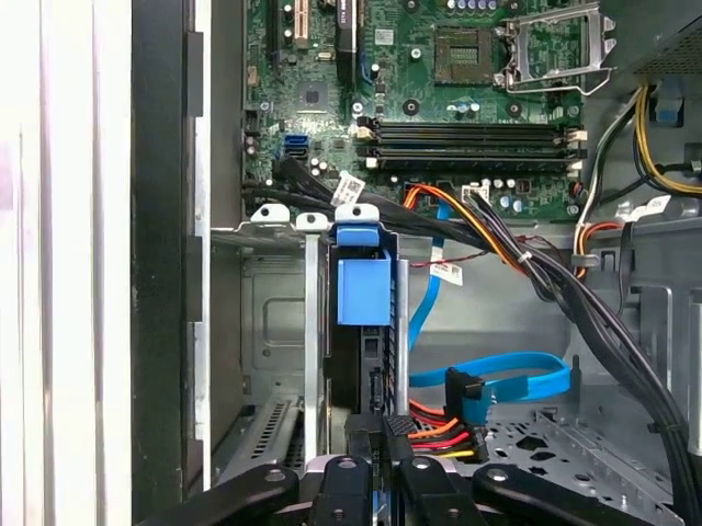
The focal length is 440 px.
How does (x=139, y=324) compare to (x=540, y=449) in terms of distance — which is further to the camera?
(x=540, y=449)

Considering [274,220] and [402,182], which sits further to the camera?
[402,182]

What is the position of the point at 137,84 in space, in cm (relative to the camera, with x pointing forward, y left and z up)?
(15.5, 7.6, 6.6)

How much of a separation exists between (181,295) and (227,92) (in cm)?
16.1

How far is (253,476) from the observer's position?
0.107 metres

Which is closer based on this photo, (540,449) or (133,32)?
(133,32)

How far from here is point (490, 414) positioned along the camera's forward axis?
0.329 meters

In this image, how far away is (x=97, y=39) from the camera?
1.083 ft

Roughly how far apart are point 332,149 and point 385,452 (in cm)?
22.7

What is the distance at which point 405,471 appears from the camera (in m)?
0.111

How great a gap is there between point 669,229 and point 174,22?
0.812 ft

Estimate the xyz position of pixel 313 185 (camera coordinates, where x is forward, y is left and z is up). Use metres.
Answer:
(0.251, 0.020, 0.048)

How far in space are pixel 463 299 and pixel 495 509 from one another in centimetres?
23.4

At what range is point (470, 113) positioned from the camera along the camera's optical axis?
31.3 centimetres

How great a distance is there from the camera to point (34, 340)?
12.96 inches

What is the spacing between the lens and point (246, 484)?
103 mm

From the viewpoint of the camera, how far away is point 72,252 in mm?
329
